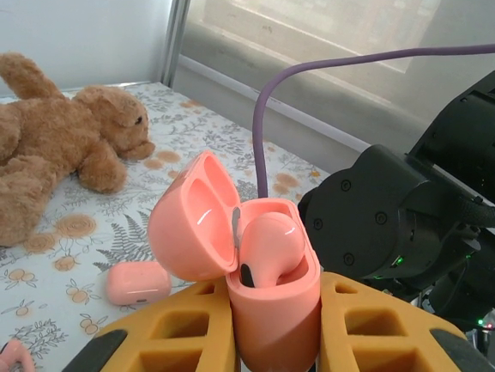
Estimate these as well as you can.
Q1. Which side should I shove the pink case located at (134, 282) from, right or left, so it slides out of the frame across the more distant side edge?
A) right
B) left
A1. B

Q2. If this image were displayed mirrored, would the teddy bear show up on the left or right half?
A) right
B) left
A2. A

Q3. Does a leftward nudge carry the teddy bear toward the centre or away from the centre of the image?
A) toward the centre
B) away from the centre
A3. B

Q4. Is the strip of image to the left of the pink case located at (134, 282) wider than the strip to its right?
A) yes
B) no
A4. B

